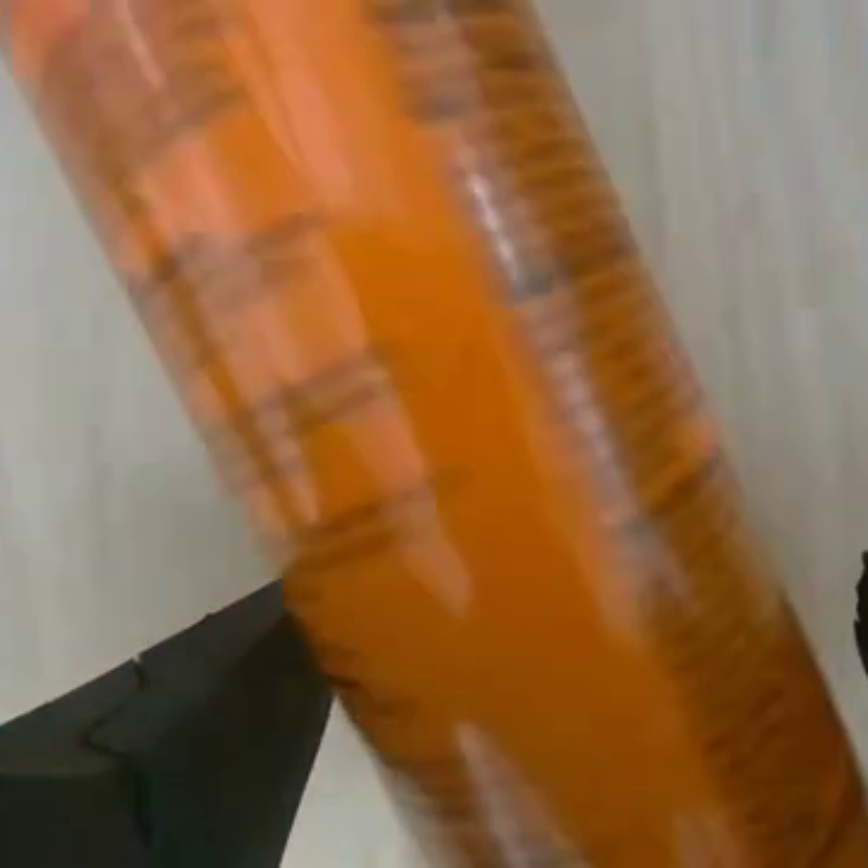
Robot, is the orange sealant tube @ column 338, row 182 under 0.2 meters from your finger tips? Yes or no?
Yes.
